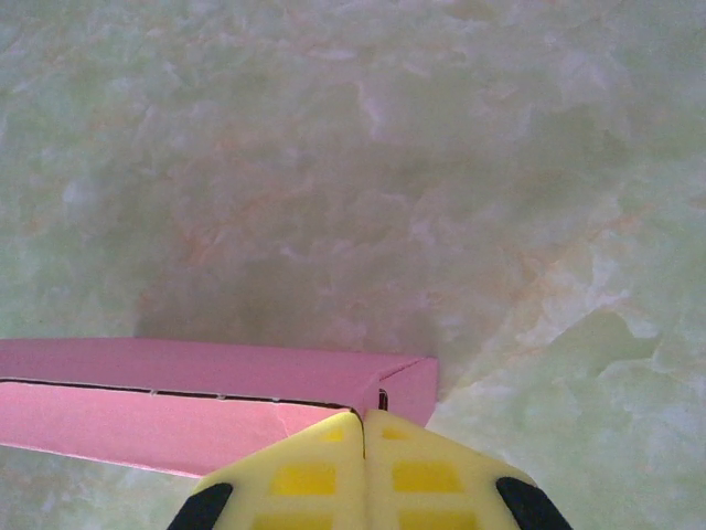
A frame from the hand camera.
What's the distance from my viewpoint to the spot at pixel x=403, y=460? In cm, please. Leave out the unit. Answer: 7.0
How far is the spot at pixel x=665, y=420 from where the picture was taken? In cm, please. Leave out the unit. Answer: 19.8
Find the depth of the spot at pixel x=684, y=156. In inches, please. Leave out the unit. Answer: 8.3
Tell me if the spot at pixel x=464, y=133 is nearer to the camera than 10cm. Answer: no
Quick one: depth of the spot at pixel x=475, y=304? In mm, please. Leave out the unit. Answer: 228
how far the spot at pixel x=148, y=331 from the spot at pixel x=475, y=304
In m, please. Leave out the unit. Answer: 0.209
